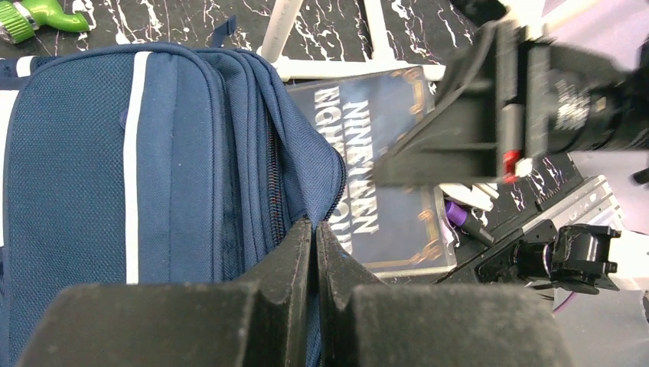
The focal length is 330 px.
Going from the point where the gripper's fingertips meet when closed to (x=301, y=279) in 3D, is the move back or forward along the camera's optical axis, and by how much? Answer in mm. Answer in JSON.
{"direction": "back", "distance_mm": 64}

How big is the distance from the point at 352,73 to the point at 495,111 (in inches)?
12.80

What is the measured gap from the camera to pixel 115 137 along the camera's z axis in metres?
0.16

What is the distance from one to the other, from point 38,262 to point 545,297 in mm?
669

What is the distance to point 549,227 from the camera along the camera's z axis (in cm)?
59.4

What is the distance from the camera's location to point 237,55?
0.17 metres

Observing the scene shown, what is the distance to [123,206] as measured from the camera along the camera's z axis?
0.15 m

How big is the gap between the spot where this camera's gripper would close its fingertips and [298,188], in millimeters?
18

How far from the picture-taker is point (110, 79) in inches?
6.45

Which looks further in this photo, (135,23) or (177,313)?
(135,23)

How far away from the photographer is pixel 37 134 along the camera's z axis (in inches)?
6.25

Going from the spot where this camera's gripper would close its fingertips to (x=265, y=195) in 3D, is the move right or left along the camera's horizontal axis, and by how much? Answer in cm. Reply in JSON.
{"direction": "left", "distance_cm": 2.2}

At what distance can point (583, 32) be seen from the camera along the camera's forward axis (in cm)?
59.0

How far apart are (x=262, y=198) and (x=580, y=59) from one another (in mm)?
213

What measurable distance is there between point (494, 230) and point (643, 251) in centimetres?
18.8

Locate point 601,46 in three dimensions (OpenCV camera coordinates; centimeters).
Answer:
(49.9, -24.8, 57.6)

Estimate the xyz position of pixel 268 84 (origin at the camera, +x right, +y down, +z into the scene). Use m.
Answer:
(-0.025, -0.050, 0.162)

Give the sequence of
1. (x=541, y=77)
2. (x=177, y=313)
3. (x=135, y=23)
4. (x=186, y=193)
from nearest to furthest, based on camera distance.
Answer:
1. (x=177, y=313)
2. (x=186, y=193)
3. (x=541, y=77)
4. (x=135, y=23)

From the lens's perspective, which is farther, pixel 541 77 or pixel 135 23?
pixel 135 23

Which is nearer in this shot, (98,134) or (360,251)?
(98,134)

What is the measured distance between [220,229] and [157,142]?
0.174ft

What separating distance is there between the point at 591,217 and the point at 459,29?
1.473ft

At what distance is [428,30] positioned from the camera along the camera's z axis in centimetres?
59.1

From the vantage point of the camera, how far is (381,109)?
23.3 cm

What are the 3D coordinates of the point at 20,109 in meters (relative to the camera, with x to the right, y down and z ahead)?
(-0.145, -0.037, 0.159)

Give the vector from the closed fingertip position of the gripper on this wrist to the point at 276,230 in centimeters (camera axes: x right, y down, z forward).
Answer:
(-1.7, 0.3, 0.4)

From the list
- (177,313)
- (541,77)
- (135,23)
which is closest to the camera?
(177,313)
